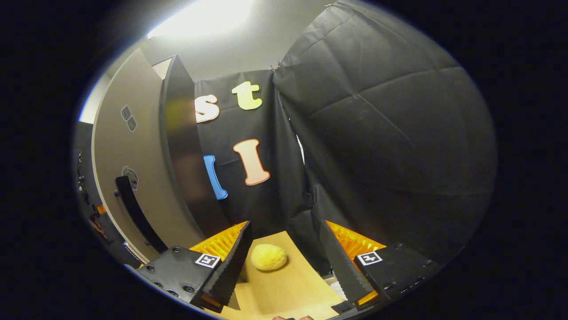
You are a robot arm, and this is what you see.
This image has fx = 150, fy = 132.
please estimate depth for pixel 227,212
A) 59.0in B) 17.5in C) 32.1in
C
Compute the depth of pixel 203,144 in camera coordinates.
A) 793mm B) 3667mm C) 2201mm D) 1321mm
A
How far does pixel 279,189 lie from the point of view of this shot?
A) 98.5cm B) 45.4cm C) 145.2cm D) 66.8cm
A
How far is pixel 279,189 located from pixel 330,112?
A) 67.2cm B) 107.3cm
A
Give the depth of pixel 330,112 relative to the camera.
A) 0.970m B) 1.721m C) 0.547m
C
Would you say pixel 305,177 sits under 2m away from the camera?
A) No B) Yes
B
